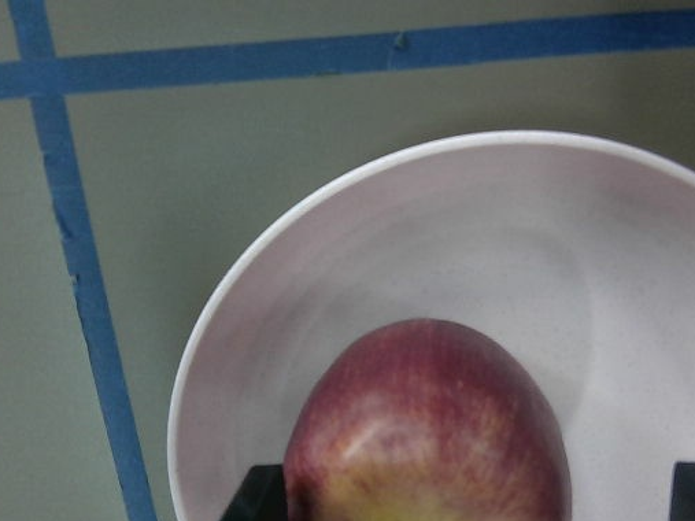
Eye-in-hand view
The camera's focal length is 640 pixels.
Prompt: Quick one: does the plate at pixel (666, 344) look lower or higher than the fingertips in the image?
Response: higher

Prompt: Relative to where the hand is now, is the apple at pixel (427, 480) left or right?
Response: left

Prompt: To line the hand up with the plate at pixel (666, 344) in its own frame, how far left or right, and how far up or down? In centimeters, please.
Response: right by 6.1 centimeters, then up by 2.4 centimeters

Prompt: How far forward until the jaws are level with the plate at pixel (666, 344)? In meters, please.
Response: 0.047 meters

